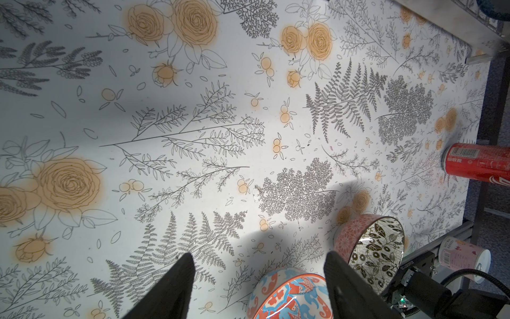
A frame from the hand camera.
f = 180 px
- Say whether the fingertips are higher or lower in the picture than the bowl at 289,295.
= higher
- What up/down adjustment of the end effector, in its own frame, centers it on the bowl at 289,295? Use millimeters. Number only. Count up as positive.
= -191
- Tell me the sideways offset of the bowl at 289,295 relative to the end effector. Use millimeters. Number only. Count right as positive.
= 46
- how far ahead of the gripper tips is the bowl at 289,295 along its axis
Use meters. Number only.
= 0.084
